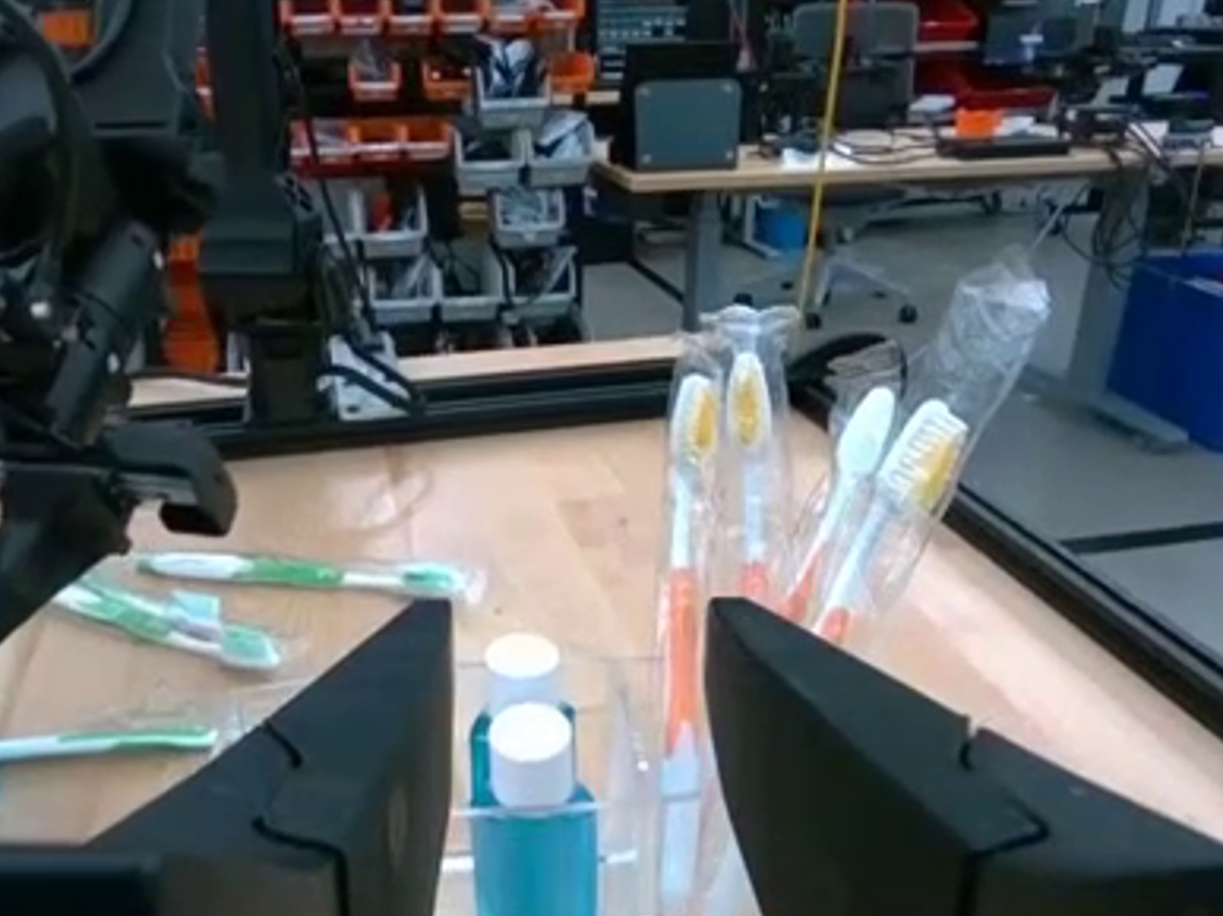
**Question:** Edge to edge, how wide is the white cap at (532, 778)? No need to be exact.
**Answer:** 1in

**Question:** Which is closer to where the photo was taken from, the white cap at (532, 778) or the toothbrush at (864, 440)?
**Answer:** the white cap

**Question:** How much distance separates the camera from the white lid at (519, 658)? No need to be exact.
**Answer:** 12in

